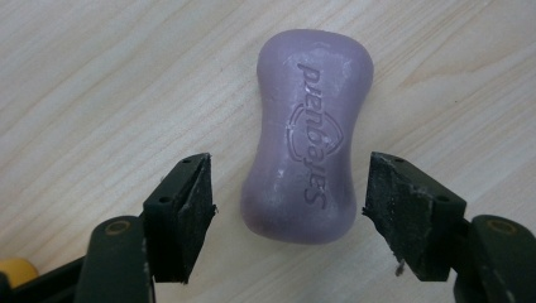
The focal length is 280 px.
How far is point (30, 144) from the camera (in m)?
0.140
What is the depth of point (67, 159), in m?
0.140
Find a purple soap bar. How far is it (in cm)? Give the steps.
Pixel: (315, 68)
Edge pixels: (294, 241), (319, 30)
Span in pixels = sqrt((319 - 294)**2 + (241 - 30)**2) = 212 px
True span ~ 9.2 cm
Depth = focal length * true span / span in pixels = 280 * 9.2 / 212 = 12.2 cm
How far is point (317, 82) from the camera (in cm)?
11.4
